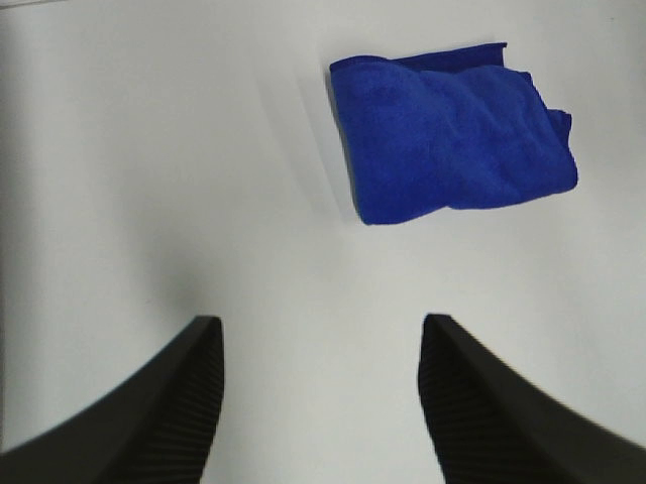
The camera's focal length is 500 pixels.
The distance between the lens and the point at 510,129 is 0.375 m.
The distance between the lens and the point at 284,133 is 0.366 m.
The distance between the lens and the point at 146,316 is 0.334 m.
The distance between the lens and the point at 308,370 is 0.358 m.
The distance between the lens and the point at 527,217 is 0.412 m.
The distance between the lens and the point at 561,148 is 0.375 m.
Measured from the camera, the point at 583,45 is 0.438 m away.
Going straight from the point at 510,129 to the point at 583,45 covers 0.137 m.
